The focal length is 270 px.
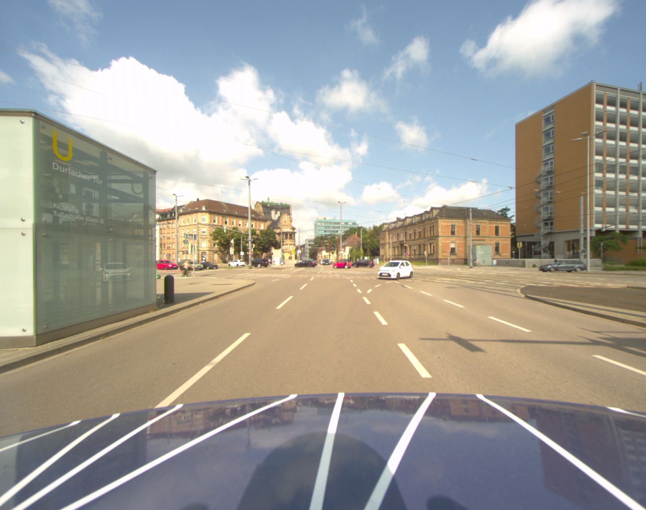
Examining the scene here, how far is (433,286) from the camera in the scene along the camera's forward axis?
1535cm

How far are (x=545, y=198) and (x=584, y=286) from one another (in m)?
63.4

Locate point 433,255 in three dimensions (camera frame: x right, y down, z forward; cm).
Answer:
(2612, 2, 6117)

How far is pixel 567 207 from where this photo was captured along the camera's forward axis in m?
56.5

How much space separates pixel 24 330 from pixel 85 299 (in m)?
1.19

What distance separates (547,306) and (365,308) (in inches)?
260

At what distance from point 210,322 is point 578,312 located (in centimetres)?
1103

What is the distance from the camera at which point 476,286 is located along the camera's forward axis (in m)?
15.0

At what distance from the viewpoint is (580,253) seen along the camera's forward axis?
170 ft

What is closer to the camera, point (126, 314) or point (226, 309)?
point (126, 314)

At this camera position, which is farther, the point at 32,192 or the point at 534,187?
the point at 534,187

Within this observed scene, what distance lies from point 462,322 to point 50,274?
29.4 ft

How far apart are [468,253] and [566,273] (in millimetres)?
36313

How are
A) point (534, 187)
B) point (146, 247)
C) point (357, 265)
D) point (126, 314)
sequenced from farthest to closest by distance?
1. point (534, 187)
2. point (357, 265)
3. point (146, 247)
4. point (126, 314)

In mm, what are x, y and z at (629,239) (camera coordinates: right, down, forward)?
(57258, -2890, 45956)

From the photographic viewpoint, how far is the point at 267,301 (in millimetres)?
11302

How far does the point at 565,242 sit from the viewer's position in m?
57.3

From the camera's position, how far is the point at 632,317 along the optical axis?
6676 mm

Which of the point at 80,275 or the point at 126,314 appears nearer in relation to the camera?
the point at 80,275

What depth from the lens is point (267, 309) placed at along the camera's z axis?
9490mm

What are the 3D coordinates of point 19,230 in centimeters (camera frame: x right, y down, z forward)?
(-504, -41, 493)

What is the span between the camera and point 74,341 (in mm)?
5805

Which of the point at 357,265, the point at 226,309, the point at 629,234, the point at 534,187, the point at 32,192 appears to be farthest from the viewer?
the point at 534,187
